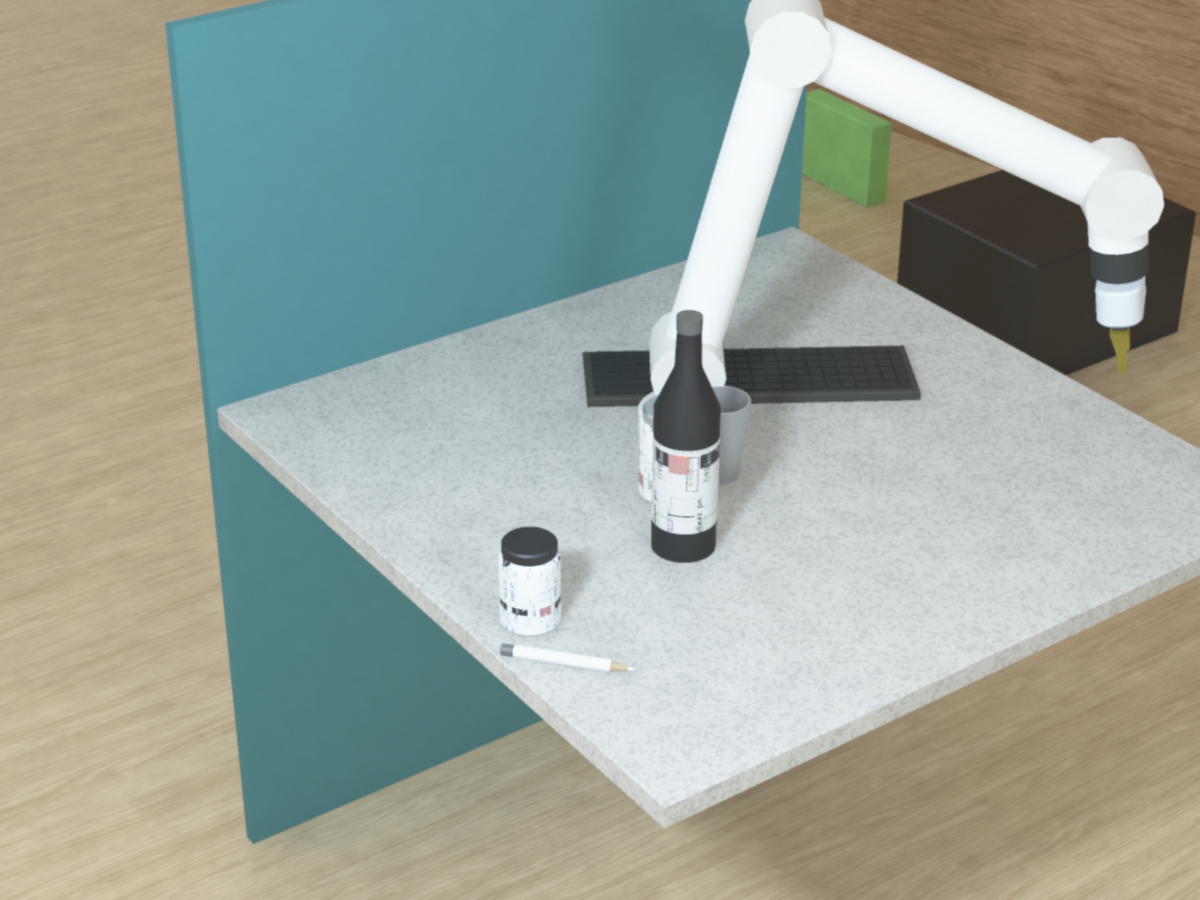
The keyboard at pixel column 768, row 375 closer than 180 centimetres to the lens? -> No.
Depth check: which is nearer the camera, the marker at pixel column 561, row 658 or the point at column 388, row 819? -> The marker at pixel column 561, row 658.
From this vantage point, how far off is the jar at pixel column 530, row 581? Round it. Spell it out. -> Two hundred thirty-eight centimetres.
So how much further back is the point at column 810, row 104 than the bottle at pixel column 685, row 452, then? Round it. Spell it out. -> Two hundred seventy-one centimetres.
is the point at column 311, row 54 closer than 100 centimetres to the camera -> No.
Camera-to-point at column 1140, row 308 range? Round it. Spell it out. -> Two hundred sixty-seven centimetres.
